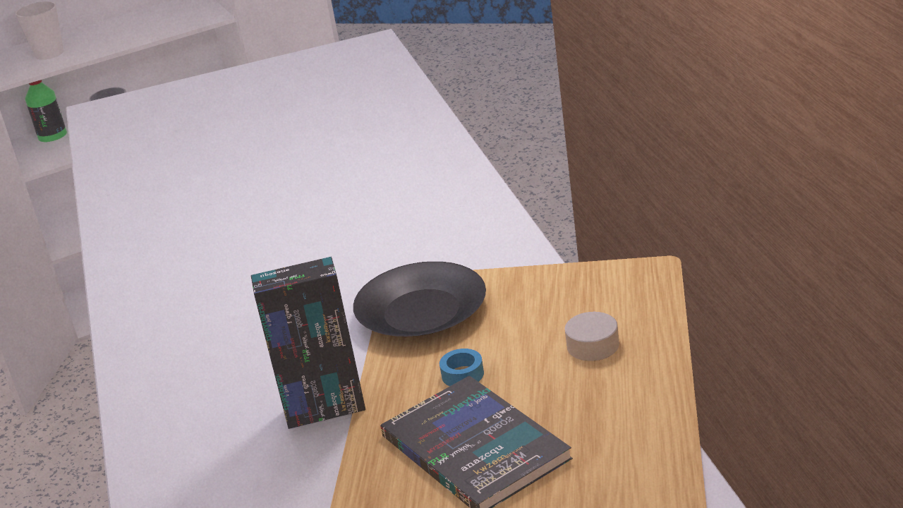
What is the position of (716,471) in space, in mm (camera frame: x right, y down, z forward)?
(261, 214, 1344)

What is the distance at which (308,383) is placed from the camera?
147.0cm

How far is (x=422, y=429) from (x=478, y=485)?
11.5 cm

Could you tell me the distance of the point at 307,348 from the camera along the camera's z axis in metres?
1.447

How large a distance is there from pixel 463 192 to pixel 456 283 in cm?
25.5

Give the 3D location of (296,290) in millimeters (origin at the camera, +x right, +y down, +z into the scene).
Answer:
(-160, 38, 1410)

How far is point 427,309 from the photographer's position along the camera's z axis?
165.2 centimetres

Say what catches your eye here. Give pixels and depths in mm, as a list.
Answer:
- book [475, 444]: 1404 mm
- box [308, 341]: 1444 mm

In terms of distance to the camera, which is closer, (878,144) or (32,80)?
(878,144)

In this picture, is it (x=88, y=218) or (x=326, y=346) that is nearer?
(x=326, y=346)

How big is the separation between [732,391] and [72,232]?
1.778 meters

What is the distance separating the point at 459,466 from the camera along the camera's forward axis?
54.21 inches

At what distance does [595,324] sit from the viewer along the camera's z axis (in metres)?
1.535

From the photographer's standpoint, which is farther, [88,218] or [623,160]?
[623,160]

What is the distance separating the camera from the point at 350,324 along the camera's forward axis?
165.9 centimetres

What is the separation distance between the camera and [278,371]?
1454 mm

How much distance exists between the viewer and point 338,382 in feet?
4.847

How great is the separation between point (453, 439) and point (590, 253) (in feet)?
4.472
